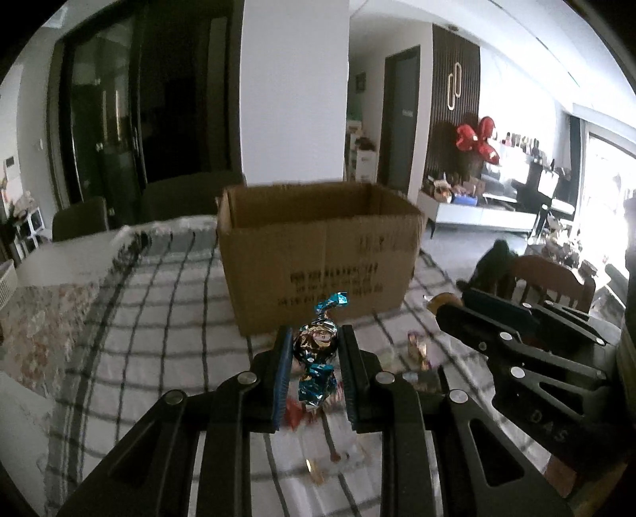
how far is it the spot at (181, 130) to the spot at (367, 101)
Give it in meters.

3.158 m.

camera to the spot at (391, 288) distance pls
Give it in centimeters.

30.7 cm.

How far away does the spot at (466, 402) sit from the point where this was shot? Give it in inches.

2.5 in.

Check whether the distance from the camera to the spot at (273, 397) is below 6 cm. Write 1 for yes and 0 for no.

0

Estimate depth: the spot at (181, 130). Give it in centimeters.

118.0 cm.

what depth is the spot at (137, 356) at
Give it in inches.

9.7 in.

